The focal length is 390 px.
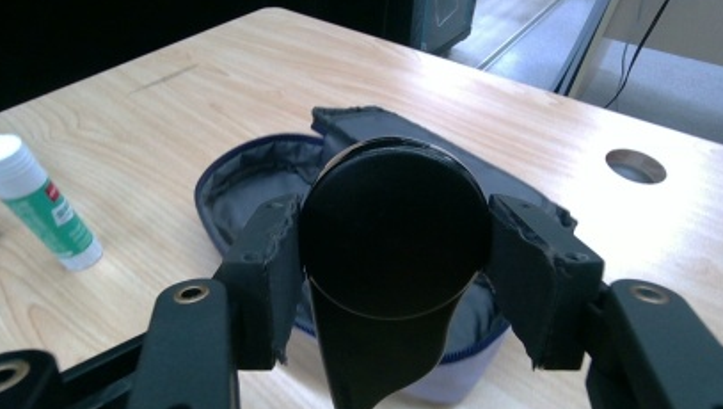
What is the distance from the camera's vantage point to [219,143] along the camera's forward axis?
36.6cm

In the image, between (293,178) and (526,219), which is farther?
(293,178)

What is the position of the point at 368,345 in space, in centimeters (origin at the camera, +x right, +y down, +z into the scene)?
(0.2, 3.7, 10.0)

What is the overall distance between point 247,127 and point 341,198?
321 millimetres

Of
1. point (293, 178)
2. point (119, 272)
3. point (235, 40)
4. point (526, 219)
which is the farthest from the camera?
point (235, 40)

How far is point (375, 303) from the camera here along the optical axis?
9.5 centimetres

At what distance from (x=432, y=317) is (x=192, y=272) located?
21.5 cm

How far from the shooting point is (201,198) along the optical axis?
257 mm

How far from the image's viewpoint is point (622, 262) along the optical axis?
273 millimetres

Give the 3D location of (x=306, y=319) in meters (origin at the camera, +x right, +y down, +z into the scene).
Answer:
(-0.032, 0.067, 0.226)

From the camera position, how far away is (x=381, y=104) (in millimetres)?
415

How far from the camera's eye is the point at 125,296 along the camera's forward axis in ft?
0.83

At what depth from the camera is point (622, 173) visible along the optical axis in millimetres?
342

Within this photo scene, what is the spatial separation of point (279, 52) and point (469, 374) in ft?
1.47

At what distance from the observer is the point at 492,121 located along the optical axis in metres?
0.39

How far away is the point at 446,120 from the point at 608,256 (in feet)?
0.64

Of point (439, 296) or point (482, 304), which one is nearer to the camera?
point (439, 296)

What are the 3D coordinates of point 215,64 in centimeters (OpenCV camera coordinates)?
(-18.0, -17.2, 47.6)

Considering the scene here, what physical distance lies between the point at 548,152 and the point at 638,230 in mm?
103

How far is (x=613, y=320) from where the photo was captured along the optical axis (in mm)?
61

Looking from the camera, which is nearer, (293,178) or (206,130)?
(293,178)

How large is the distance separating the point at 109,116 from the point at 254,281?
422mm

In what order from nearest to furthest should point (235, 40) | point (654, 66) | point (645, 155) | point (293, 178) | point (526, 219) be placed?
point (526, 219)
point (293, 178)
point (645, 155)
point (235, 40)
point (654, 66)
